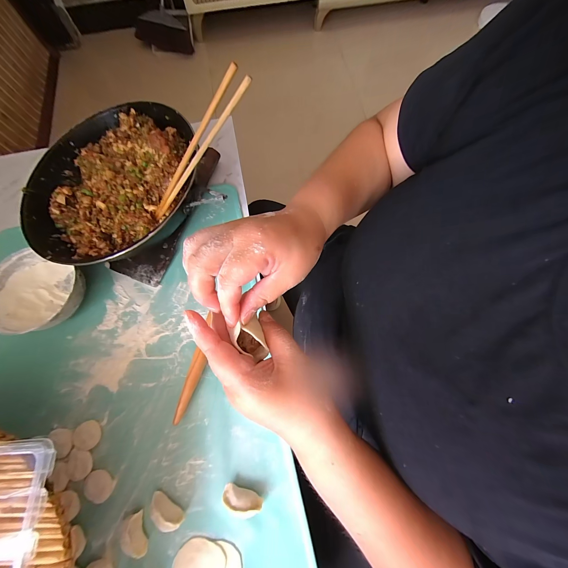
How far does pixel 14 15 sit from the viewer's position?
1302 millimetres

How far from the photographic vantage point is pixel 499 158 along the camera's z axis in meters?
0.15

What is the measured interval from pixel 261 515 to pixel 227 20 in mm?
2297

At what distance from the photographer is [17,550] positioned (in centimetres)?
23.2

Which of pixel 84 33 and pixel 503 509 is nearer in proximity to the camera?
pixel 503 509

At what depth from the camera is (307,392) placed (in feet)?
0.56

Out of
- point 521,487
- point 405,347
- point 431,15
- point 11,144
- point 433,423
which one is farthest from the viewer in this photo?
point 431,15

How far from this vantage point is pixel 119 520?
0.33 m

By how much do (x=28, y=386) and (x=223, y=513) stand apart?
373mm

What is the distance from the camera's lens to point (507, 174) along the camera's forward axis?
0.483ft

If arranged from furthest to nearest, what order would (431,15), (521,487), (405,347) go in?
(431,15)
(405,347)
(521,487)

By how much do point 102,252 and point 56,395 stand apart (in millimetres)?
244

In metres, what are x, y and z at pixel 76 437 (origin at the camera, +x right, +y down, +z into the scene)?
(-0.315, 0.233, 0.363)

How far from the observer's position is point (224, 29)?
5.007 ft

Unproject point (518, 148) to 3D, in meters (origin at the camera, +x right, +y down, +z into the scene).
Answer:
(0.142, -0.082, 0.145)

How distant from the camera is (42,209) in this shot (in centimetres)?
42.1

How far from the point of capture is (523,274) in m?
0.14

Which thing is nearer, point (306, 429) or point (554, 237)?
point (554, 237)

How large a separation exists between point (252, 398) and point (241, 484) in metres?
0.28

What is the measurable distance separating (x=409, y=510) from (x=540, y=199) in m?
0.23

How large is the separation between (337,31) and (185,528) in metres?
2.37

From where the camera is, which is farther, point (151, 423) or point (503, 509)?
point (151, 423)

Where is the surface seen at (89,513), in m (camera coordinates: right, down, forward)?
(-0.274, 0.323, 0.337)
